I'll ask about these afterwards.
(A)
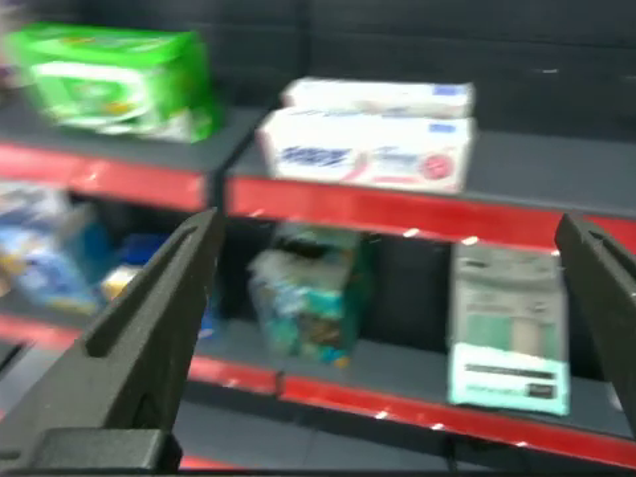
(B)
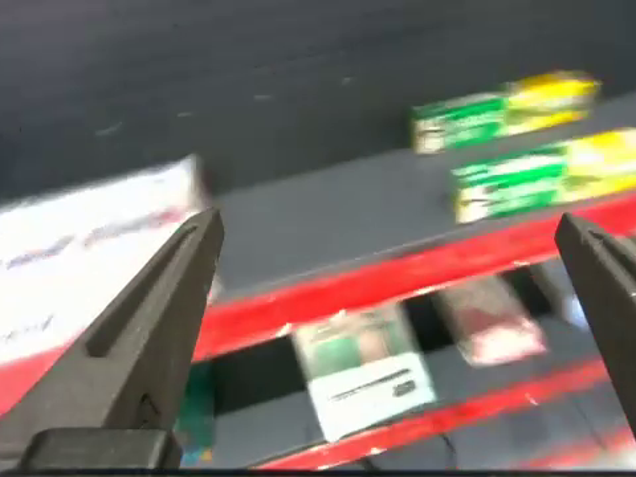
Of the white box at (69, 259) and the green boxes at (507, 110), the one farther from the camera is the green boxes.
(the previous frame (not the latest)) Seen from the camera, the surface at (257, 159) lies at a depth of 458 millimeters.
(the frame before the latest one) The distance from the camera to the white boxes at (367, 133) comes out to 383 millimeters.
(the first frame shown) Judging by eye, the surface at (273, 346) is 699 millimeters from the camera.
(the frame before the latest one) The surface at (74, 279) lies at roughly 728 millimeters from the camera.
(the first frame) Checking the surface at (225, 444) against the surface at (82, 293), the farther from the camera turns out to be the surface at (225, 444).
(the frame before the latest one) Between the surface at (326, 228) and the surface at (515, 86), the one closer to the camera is the surface at (515, 86).
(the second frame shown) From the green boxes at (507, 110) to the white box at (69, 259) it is 403 millimeters.
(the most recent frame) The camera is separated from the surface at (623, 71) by 490 millimeters.
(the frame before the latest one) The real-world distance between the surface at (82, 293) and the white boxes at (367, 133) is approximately 587 millimeters.
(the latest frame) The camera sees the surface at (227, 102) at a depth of 519 millimeters.
